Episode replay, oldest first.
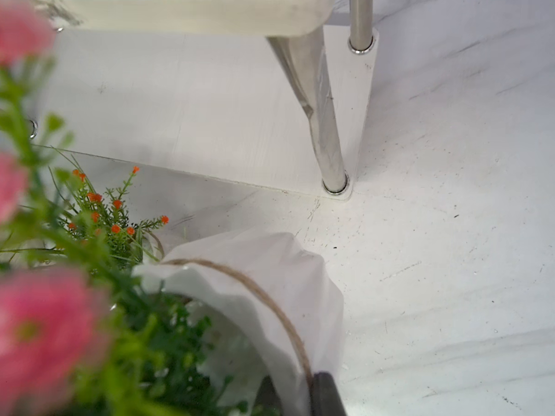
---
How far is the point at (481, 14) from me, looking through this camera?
401 millimeters.
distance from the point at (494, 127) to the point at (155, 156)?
437 millimeters.
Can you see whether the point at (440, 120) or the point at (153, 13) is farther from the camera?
The point at (440, 120).
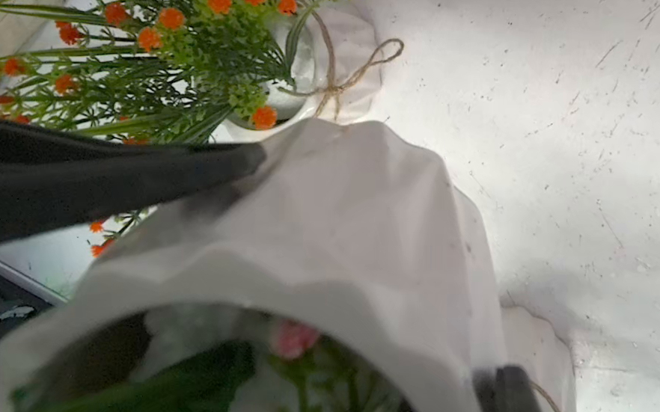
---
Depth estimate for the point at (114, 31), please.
256 millimeters.
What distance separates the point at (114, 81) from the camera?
248 millimeters.
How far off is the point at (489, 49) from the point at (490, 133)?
52 millimeters.
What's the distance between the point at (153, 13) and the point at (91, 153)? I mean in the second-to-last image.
416 millimeters.
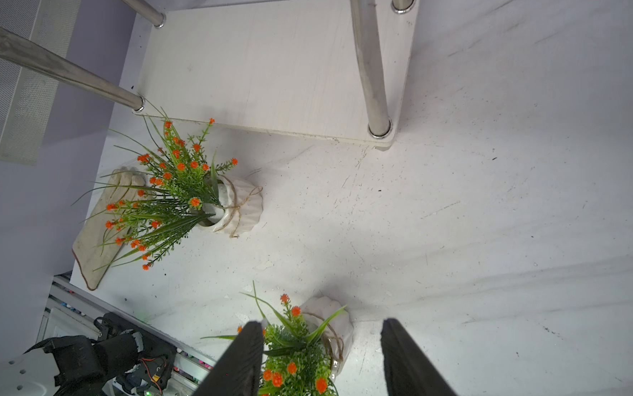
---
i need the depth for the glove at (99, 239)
538 millimeters.
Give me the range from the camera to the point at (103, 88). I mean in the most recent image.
407 millimeters.
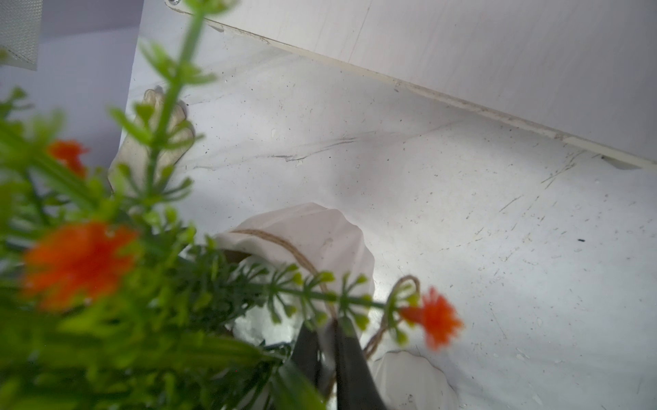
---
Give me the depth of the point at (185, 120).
361 millimeters.
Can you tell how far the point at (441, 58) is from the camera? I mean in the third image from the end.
324 millimeters.
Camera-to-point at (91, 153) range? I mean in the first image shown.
448 millimeters.
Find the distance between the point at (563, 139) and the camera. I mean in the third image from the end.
300 millimeters.
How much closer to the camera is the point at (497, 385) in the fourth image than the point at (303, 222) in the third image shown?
181 millimeters.
